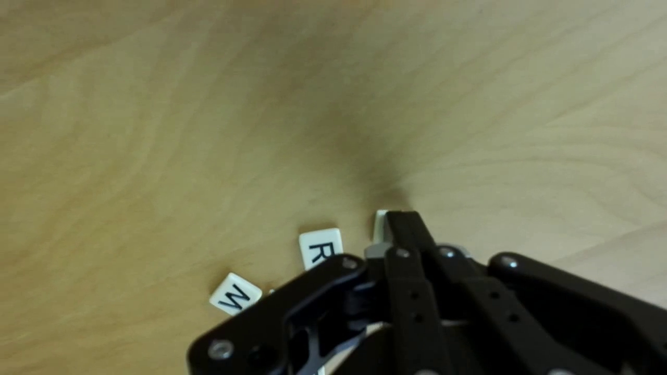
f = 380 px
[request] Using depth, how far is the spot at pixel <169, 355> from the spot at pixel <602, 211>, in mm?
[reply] 224 mm
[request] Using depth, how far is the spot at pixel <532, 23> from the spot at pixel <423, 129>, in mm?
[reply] 55 mm
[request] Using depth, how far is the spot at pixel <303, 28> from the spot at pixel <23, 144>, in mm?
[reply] 118 mm
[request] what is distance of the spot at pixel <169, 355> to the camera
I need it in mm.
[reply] 196 mm
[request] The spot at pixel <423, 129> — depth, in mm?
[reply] 158 mm
